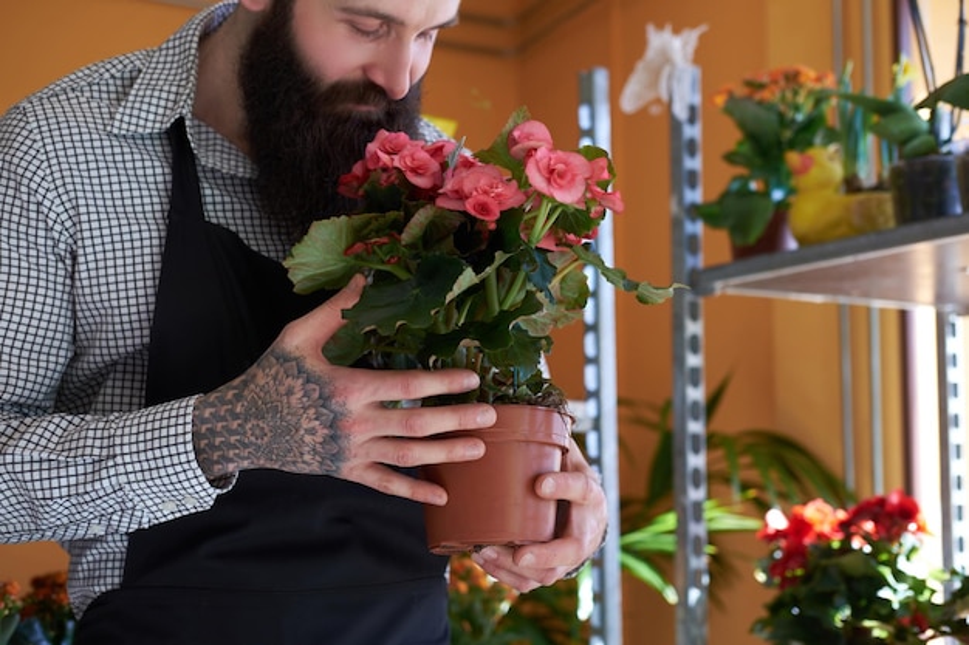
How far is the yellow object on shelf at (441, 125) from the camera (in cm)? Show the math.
Opposite edges: (423, 119), (458, 126)
True size ≈ 7.6 cm
Size in pixels = √((458 − 423)² + (126 − 119)²) = 36 px
Focal length ≈ 1320 px
Distance from the camera = focal length × true size / size in pixels = 1320 × 7.6 / 36 = 278.7 cm
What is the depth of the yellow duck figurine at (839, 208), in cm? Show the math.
Opposite edges: (788, 210), (893, 210)
True size ≈ 17.6 cm
Size in pixels = 893 − 788 = 105 px
Distance from the camera = focal length × true size / size in pixels = 1320 × 17.6 / 105 = 221.3 cm
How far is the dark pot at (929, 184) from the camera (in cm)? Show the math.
Opposite edges: (892, 194), (958, 184)
True size ≈ 9.4 cm
Size in pixels = √((958 − 892)² + (194 − 184)²) = 67 px
Distance from the camera = focal length × true size / size in pixels = 1320 × 9.4 / 67 = 185.2 cm
